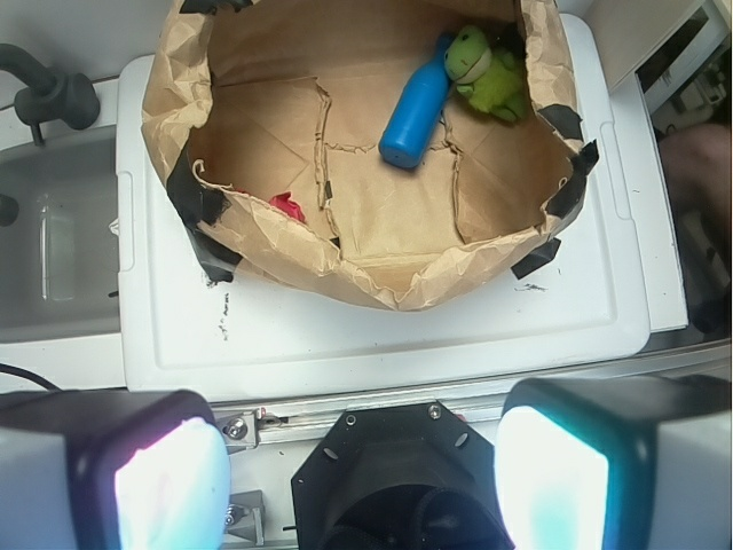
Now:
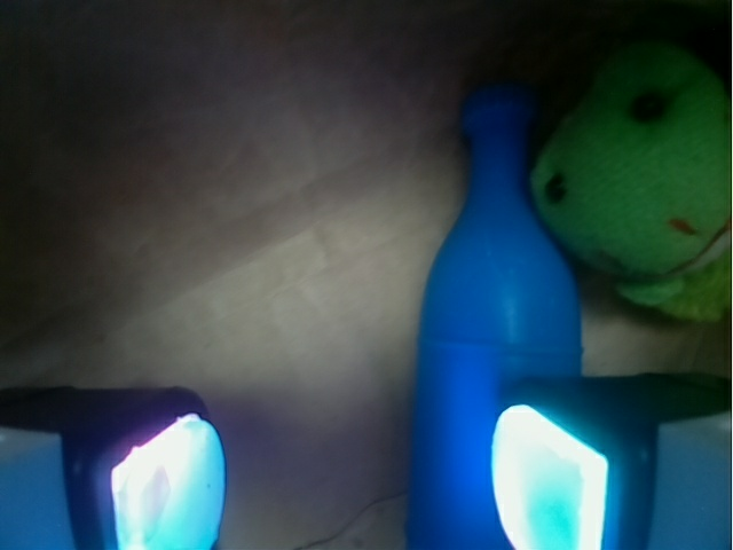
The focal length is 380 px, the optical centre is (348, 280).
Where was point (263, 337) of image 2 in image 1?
[358, 86]
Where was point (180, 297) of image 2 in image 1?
[338, 66]
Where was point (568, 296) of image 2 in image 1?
[443, 87]
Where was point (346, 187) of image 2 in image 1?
[399, 52]
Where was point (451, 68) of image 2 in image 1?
[438, 26]
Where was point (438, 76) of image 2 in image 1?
[434, 27]
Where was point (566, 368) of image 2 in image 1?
[436, 101]
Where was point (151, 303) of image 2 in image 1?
[329, 64]
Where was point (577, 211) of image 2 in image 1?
[449, 61]
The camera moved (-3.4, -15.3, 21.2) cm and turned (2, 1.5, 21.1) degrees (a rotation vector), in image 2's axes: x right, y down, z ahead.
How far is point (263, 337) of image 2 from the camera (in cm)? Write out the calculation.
Same point in image 1: (358, 86)
Lens distortion: small
Without the rotation = (358, 86) rotated by (-2, -1.5, -21.1) degrees = (281, 113)
Shift in y = 113 − 337 = -224 px
Pixels from centre = 113 − 280 = -167 px
Depth = (focal length × move down − pixels from centre × move ahead) / shift = (380 × (-15.3) − (-167) × 21.2) / (-224) = (-5814 − (-3540.4)) / (-224) = -2273.6 / (-224) = 10.2 cm
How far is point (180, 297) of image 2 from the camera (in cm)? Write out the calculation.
Same point in image 1: (338, 66)
Lens distortion: small
Without the rotation = (338, 66) rotated by (-2, -1.5, -21.1) degrees = (256, 101)
Shift in y = 101 − 297 = -196 px
Pixels from centre = 101 − 280 = -179 px
Depth = (focal length × move down − pixels from centre × move ahead) / shift = (380 × (-15.3) − (-179) × 21.2) / (-196) = (-5814 − (-3794.8)) / (-196) = -2019.2 / (-196) = 10.3 cm
